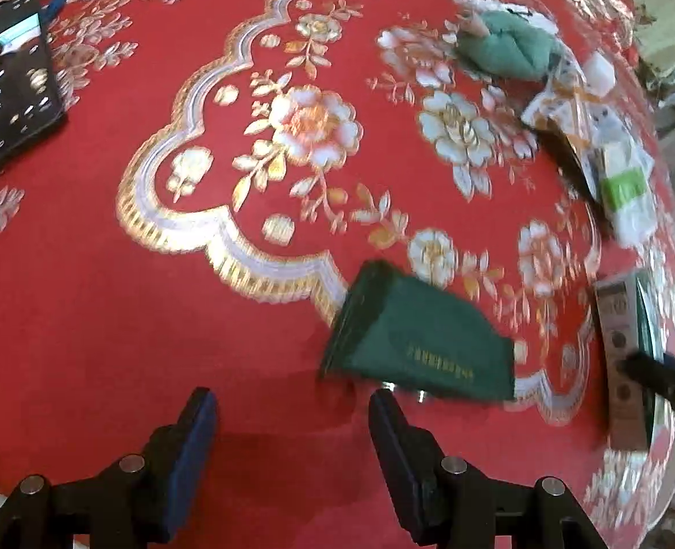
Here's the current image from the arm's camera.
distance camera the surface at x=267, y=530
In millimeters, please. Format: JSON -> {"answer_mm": 113}
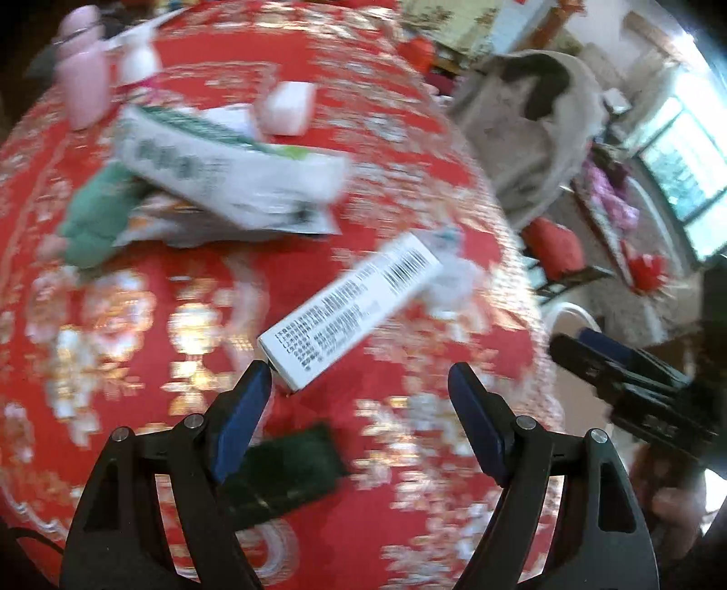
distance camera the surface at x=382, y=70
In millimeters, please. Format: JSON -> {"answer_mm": 374}
